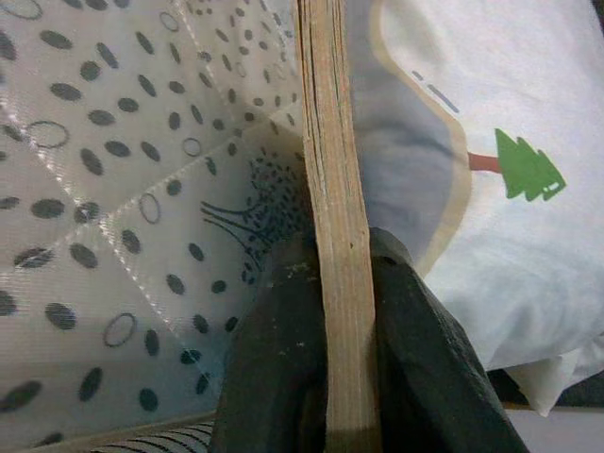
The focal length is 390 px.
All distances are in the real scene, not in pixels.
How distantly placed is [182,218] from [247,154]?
0.179 ft

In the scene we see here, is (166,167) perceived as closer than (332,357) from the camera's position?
No

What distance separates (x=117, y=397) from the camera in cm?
10.0

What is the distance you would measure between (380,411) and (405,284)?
2.2 centimetres

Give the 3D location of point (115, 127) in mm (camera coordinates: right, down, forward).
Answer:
(-56, -29, 114)

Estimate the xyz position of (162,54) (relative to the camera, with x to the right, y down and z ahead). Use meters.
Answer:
(-0.050, -0.060, 0.134)

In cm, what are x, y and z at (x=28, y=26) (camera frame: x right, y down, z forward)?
(-7.1, -5.1, 9.9)

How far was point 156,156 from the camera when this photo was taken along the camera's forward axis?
123 mm

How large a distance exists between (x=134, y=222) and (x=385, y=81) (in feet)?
0.634

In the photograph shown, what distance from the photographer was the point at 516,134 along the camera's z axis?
0.214 metres

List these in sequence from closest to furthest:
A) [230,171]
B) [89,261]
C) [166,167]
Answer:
[89,261], [166,167], [230,171]

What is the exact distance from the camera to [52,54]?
0.337 ft

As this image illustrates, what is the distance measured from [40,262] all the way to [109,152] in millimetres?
37

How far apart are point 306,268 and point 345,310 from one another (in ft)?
0.037

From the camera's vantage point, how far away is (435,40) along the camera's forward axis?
9.13 inches

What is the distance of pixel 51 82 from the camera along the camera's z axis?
10.1 centimetres

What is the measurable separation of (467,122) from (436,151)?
2.4cm

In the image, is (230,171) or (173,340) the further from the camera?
(230,171)

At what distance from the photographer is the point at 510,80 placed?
0.216 metres

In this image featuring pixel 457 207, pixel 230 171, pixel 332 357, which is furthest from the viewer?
pixel 457 207

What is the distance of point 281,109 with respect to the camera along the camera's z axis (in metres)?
0.205

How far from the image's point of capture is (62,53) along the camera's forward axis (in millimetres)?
105
